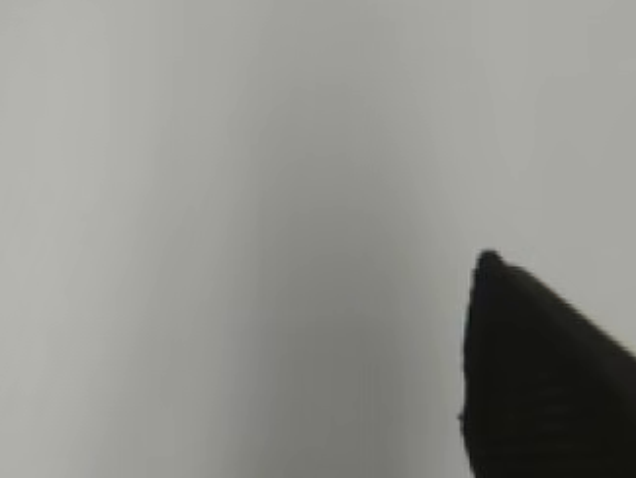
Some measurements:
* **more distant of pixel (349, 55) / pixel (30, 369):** pixel (349, 55)
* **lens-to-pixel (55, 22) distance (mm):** 378
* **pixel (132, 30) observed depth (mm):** 382
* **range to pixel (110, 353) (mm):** 343
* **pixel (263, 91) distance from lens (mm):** 381
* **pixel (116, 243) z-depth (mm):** 355
